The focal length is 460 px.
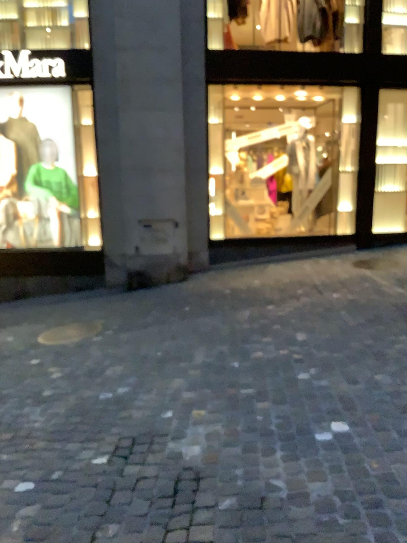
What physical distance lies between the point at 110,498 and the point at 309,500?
0.91m

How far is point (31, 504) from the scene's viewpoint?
85.5 inches

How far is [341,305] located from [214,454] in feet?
9.42

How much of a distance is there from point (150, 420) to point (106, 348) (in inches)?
68.1

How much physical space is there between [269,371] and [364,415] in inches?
36.8

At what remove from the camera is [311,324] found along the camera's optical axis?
173 inches

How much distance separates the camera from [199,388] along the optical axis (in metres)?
3.27

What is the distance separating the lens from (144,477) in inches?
89.9

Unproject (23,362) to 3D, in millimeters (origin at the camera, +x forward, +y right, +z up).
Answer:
(4328, -1684, -912)

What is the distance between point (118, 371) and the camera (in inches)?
149

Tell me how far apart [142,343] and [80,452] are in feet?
6.28

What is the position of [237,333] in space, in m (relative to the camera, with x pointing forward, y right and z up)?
(4.45, 0.34, -0.65)

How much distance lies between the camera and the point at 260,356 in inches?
148

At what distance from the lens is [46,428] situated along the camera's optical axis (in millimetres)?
2914

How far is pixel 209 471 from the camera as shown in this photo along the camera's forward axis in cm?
227

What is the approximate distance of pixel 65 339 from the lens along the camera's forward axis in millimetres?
4961

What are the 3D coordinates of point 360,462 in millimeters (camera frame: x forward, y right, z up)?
(2182, 747, -932)

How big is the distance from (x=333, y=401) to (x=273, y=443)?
1.90ft
